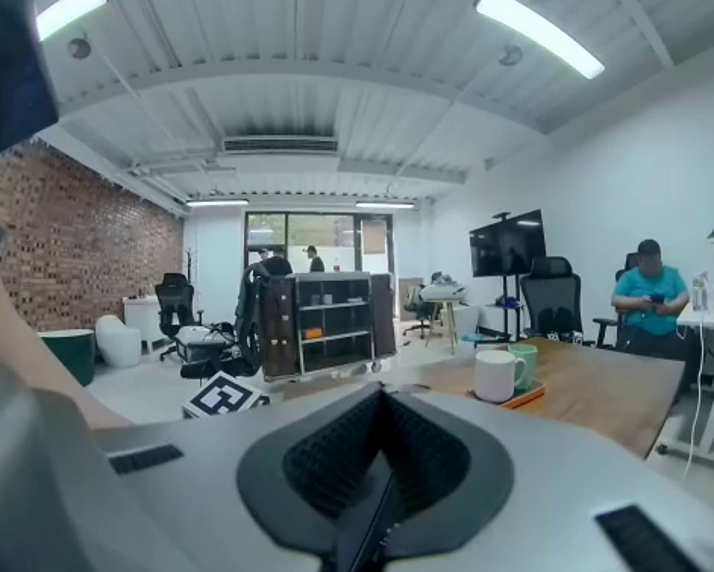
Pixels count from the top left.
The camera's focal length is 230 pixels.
Question: Checking: how far is point [220, 102] from my camera right now (m)?
Answer: 1.83 metres

Question: Checking: how far is point [269, 219] from my camera right now (m)?
Answer: 4.17 metres

Question: Checking: how far is point [564, 269] from my camera right now (m)?
Answer: 1.47 metres

Question: Checking: how far is point [548, 225] from my camera right now (m)?
Answer: 2.24 metres

